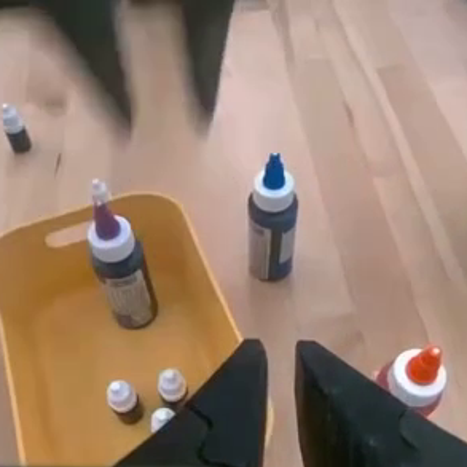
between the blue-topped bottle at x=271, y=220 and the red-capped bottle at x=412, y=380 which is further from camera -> the blue-topped bottle
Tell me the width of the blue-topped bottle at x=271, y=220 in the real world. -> 33 millimeters
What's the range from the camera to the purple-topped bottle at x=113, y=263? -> 325 millimeters
